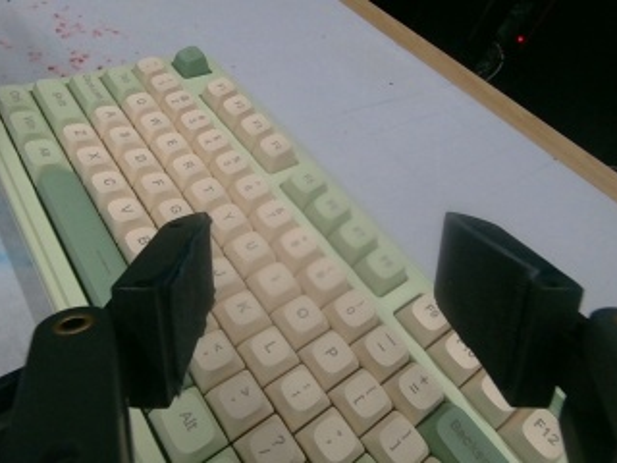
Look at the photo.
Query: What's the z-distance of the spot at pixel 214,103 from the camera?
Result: approx. 24.2 cm
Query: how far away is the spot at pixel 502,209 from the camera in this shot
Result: approx. 30.2 cm
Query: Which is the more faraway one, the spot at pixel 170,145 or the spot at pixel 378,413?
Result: the spot at pixel 170,145
